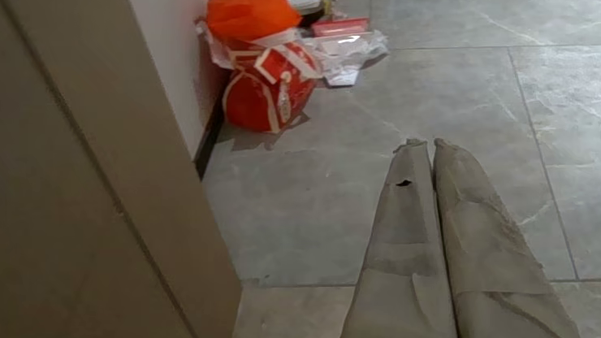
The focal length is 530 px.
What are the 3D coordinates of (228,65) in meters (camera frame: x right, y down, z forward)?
(-0.153, -0.227, 1.210)

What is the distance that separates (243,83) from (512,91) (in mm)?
680

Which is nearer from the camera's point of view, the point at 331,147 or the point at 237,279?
the point at 237,279

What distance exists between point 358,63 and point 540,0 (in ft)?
2.331

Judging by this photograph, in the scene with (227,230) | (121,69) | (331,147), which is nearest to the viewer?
(121,69)

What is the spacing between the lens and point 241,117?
4.346 ft

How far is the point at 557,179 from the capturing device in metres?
1.070

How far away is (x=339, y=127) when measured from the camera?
4.281 ft

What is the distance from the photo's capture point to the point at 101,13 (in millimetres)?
572

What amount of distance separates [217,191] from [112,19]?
2.106 ft

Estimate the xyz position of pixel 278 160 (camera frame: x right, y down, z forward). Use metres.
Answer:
(-0.047, -0.019, 1.244)

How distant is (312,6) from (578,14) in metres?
0.835

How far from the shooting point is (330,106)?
4.486 feet

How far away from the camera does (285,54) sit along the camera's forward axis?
120.1 cm

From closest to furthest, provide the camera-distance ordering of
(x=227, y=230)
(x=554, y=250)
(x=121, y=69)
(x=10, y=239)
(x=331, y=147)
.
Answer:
(x=10, y=239)
(x=121, y=69)
(x=554, y=250)
(x=227, y=230)
(x=331, y=147)

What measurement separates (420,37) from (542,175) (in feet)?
2.141

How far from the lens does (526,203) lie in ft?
3.391

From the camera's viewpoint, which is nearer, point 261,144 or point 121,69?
point 121,69

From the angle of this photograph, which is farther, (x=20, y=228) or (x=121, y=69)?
(x=121, y=69)

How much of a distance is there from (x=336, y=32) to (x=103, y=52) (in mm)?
1017

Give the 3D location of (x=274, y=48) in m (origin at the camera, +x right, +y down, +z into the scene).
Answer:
(-0.051, -0.264, 1.189)

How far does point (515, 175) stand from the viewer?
3.598 ft

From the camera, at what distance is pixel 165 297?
584mm
